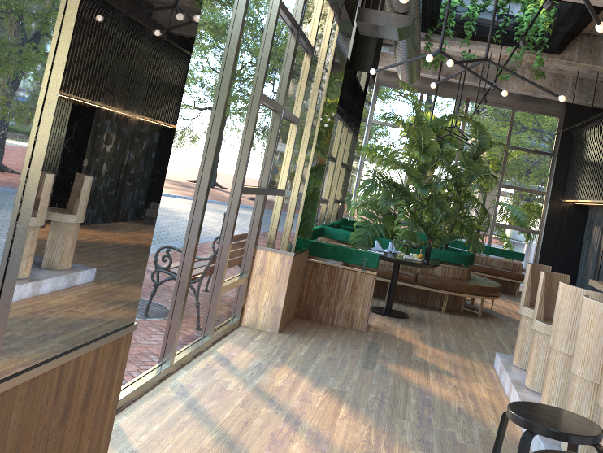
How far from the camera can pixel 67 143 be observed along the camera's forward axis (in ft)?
7.41

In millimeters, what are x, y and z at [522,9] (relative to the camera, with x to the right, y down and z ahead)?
(3162, -3101, 9907)

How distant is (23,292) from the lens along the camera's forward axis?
7.31ft

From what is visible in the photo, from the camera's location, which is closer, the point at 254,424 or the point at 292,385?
the point at 254,424

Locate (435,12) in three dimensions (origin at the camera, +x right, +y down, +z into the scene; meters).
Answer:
(1.80, -2.88, 9.43)

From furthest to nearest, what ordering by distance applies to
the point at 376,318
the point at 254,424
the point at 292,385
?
the point at 376,318, the point at 292,385, the point at 254,424

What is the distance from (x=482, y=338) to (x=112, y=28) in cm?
742

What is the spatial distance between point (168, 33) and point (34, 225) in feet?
3.32

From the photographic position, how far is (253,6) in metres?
5.44

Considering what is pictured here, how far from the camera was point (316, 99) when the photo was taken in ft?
22.9

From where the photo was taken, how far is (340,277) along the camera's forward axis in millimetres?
8031

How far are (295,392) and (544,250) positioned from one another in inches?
406

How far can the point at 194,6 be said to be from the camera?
3.02m

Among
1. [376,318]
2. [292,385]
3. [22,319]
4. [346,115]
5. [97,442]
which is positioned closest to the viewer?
[22,319]

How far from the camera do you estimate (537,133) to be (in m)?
14.6

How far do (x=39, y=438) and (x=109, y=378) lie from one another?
0.51 m

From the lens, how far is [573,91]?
1357cm

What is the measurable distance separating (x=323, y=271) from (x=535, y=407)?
15.8 feet

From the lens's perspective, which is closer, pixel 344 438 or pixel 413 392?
pixel 344 438

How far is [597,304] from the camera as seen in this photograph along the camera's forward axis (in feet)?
14.6

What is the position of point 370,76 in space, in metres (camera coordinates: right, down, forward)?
(1.05, -2.29, 10.89)

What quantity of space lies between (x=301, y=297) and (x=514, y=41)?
5071 millimetres

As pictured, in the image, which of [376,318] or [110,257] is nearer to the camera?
[110,257]
